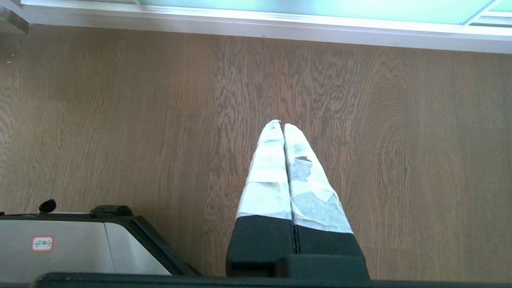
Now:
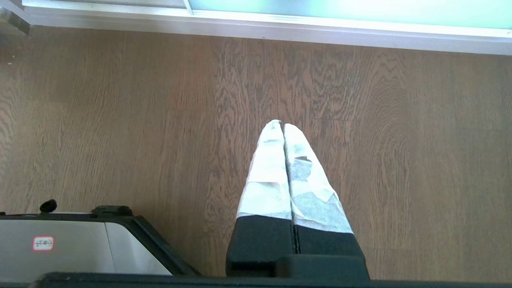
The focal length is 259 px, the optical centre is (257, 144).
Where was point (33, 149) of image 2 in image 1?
[33, 148]
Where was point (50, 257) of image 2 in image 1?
[50, 257]
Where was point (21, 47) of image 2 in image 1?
[20, 45]
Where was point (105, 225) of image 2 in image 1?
[104, 225]
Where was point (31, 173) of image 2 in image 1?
[30, 172]
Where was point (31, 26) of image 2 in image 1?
[30, 25]
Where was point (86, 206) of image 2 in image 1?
[85, 205]
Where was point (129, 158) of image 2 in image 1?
[128, 157]
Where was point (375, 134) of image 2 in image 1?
[375, 133]
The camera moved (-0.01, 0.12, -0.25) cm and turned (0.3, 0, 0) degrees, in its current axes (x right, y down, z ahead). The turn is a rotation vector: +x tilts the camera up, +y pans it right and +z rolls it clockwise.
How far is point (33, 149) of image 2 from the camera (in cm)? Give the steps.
Match in image 1: (33, 148)
Lens distortion: small
Without the rotation = (33, 148) rotated by (-0.3, 0, 0) degrees = (33, 149)
Shift in x = 33 - 33 = 0 px, too small to triangulate
Depth by eye ~ 68.8 cm
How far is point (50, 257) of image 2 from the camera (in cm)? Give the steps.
Match in image 1: (50, 257)
Lens distortion: small
Without the rotation = (50, 257) rotated by (-0.3, 0, 0) degrees = (50, 259)
Shift in y = 259 - 257 = 2 px, too small to triangulate
Depth by eye ~ 40.1 cm
